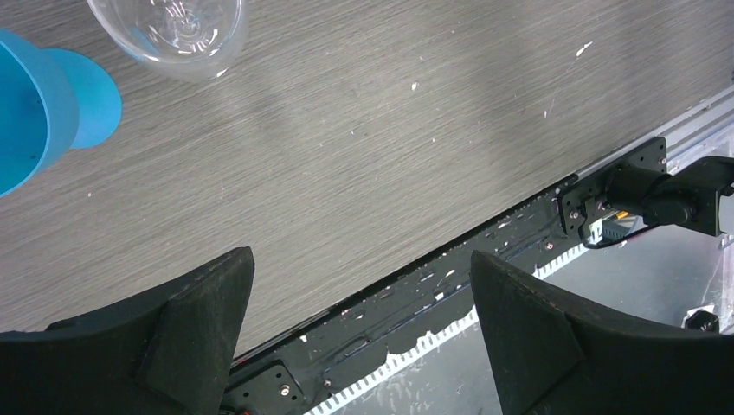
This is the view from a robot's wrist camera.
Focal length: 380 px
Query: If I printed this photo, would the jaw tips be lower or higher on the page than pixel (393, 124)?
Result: lower
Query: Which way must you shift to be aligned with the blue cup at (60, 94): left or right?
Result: left
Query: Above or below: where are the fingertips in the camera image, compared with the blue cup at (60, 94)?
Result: below
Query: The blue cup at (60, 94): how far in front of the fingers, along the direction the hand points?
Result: 7.5 cm
